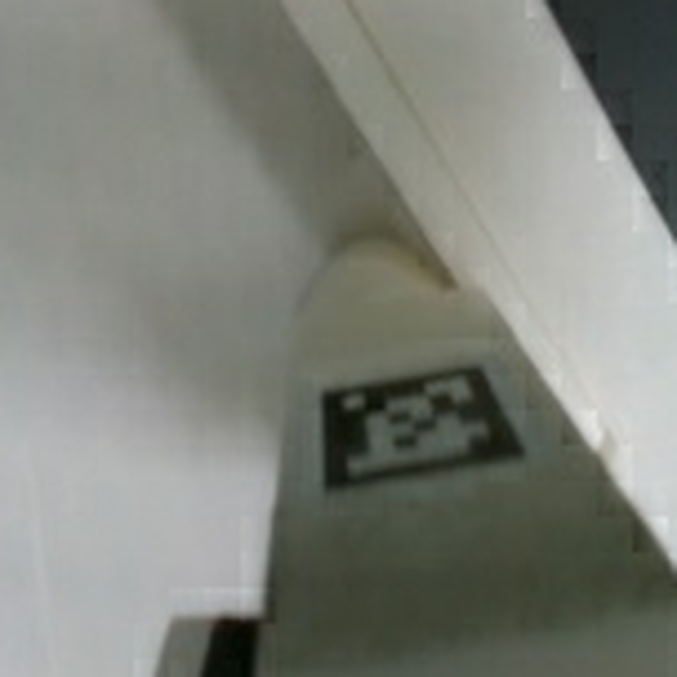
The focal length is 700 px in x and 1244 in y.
> Can you tell how far the point at (202, 509) is from the camera?
0.139 m.
> Can you tell how far the point at (95, 28) is from the camera?
0.125 m.
> Can you tell how far the point at (554, 305) is from the camera?
0.111 m.
